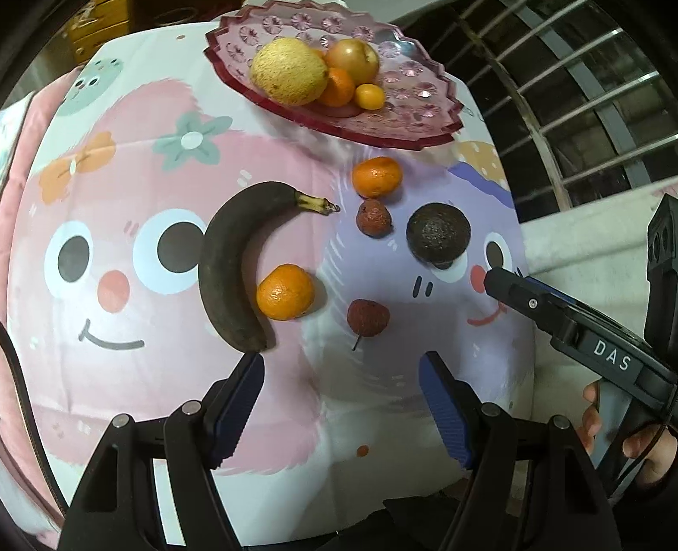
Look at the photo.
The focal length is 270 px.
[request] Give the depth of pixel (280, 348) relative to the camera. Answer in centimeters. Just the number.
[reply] 19.4
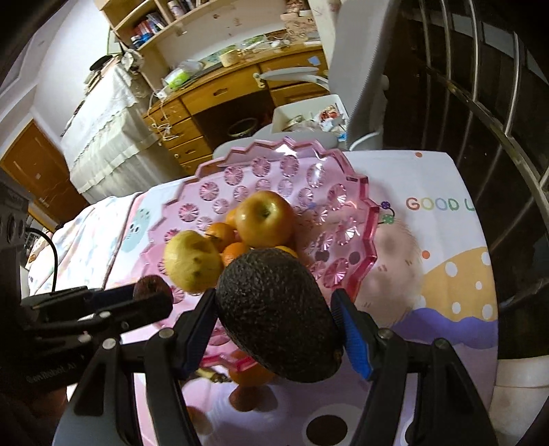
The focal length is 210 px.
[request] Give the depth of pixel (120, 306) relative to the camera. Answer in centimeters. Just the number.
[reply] 9.7
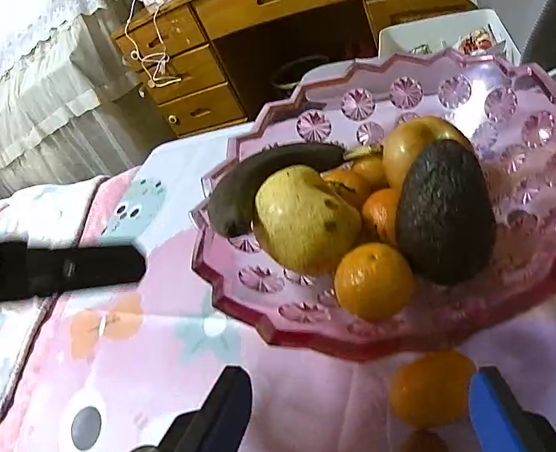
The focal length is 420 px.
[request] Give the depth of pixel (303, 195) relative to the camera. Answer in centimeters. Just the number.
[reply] 24.0
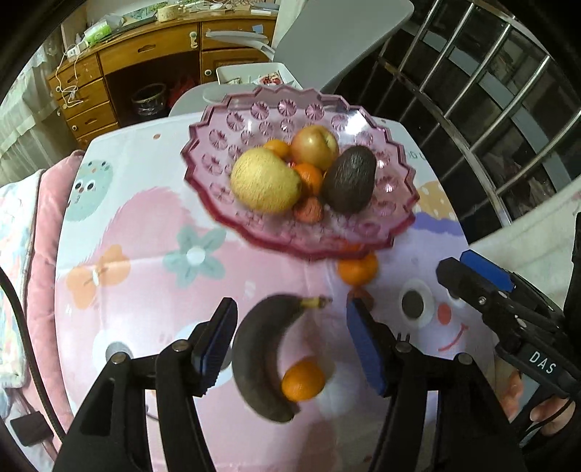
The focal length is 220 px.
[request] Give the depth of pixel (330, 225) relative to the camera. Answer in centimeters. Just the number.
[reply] 24.4
